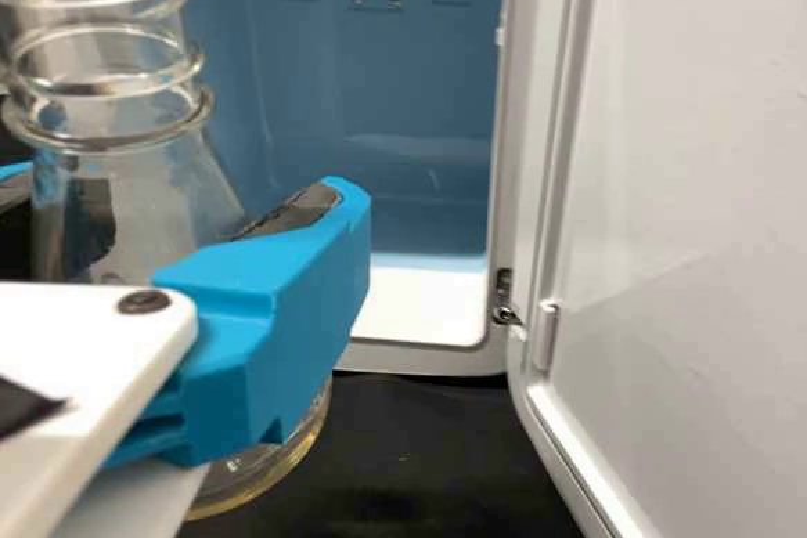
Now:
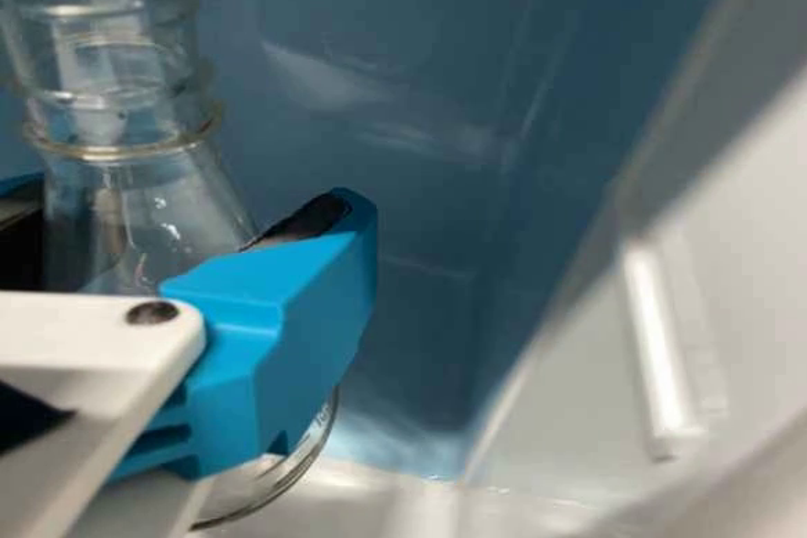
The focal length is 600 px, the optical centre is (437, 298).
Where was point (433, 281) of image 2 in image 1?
[465, 206]
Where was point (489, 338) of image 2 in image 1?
hidden
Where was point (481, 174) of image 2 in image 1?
[479, 126]
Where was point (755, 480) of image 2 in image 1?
[513, 33]
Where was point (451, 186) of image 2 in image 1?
[464, 138]
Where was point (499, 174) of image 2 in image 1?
[490, 123]
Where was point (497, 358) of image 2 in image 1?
hidden
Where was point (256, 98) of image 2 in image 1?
[346, 109]
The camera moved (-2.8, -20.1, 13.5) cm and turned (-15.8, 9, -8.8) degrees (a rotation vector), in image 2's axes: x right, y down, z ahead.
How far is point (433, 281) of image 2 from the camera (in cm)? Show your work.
Same point in image 1: (465, 206)
Lens distortion: small
Corrected for the turn = (465, 206) rotated by (15.8, -9, 8.8) degrees = (397, 23)
Shift in y = 23 - 281 = -258 px
Pixels from centre = 23 - 298 = -275 px
Depth = (focal length * move down - pixels from centre * move ahead) / shift = (600 * (-20.1) - (-275) * 13.5) / (-258) = (-12060 - (-3712.5)) / (-258) = -8347.5 / (-258) = 32.4 cm
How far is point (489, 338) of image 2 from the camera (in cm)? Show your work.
Same point in image 1: hidden, so can't triangulate
Depth: about 26.9 cm
